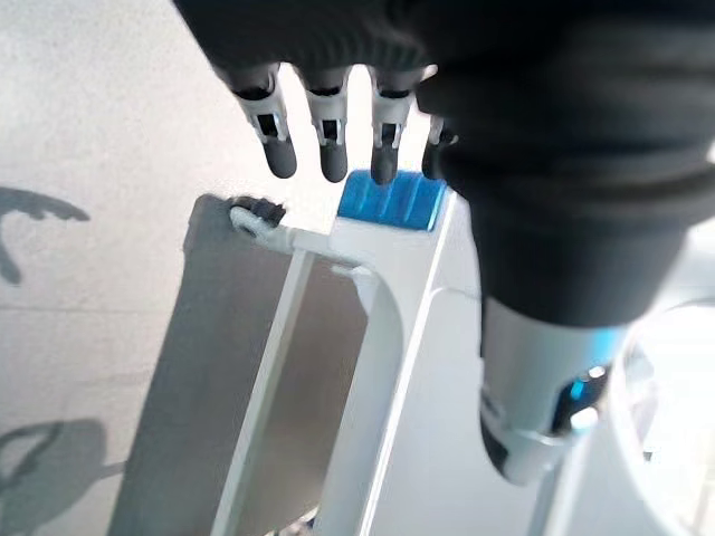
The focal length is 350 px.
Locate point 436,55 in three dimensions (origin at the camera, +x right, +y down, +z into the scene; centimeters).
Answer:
(1.2, -3.8, 5.7)

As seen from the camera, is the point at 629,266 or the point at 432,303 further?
the point at 432,303

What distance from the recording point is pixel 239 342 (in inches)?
29.26

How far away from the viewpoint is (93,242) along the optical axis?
0.52 m

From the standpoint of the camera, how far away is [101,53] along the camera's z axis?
487 mm

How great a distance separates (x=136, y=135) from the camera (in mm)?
537

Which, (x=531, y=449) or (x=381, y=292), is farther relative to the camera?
(x=381, y=292)

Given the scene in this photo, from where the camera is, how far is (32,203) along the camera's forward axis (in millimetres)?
459

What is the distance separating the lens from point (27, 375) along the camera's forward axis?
19.17 inches

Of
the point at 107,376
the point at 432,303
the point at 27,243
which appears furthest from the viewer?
the point at 107,376

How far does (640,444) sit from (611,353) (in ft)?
0.69

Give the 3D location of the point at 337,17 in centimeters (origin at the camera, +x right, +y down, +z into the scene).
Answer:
(-0.5, -4.7, 6.0)

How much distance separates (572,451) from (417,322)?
0.427 ft

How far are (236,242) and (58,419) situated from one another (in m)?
0.39

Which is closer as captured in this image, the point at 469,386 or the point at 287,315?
the point at 469,386

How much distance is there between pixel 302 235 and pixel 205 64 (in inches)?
12.68

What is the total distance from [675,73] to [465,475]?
0.844 ft

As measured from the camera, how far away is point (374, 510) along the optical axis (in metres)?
0.27

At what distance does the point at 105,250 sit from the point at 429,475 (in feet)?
1.81

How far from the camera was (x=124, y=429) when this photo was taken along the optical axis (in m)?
0.61

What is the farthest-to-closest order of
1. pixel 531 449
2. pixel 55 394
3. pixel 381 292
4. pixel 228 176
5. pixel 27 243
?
pixel 228 176
pixel 55 394
pixel 27 243
pixel 381 292
pixel 531 449

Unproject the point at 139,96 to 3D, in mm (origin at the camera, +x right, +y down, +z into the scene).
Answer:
(-338, -294, 530)

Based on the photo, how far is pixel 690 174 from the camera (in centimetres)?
5.0
